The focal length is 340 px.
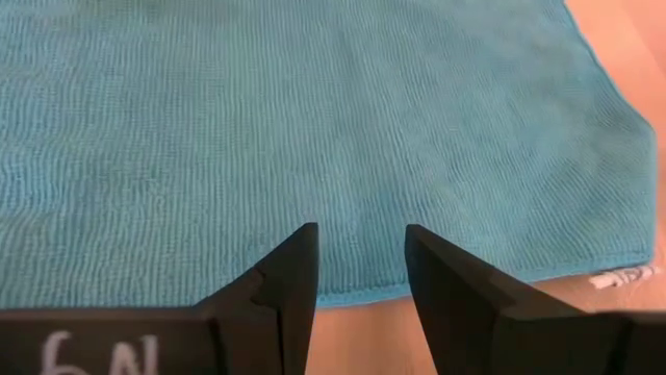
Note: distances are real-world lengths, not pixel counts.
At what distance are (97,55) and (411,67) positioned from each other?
139mm

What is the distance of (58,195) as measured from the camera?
0.111 metres

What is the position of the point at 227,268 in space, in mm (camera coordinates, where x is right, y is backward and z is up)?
(-35, -112, -27)

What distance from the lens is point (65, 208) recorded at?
0.362 ft

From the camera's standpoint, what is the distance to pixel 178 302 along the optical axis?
10.6cm

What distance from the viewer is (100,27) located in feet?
0.471

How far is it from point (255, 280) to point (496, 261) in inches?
3.99

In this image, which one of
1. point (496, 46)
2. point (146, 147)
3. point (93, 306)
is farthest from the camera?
point (496, 46)

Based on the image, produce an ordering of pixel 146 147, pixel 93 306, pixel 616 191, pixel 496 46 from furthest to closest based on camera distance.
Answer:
1. pixel 496 46
2. pixel 616 191
3. pixel 146 147
4. pixel 93 306

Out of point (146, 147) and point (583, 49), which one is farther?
point (583, 49)

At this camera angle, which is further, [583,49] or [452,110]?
[583,49]

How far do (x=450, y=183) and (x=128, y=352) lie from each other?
0.128m

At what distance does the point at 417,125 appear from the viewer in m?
0.151

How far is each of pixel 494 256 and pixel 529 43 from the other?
0.442 feet

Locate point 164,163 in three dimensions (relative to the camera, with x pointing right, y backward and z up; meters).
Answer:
(-0.062, -0.124, 0.008)

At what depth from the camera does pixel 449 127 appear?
154 mm

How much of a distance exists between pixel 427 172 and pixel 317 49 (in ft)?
0.255

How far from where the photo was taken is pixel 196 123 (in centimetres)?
13.3

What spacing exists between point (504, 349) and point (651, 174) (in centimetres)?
16.2

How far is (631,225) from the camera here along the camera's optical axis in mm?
145

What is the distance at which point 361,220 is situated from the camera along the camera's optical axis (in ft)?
0.418

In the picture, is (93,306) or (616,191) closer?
(93,306)

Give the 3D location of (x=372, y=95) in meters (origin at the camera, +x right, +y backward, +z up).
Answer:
(0.018, -0.154, 0.041)
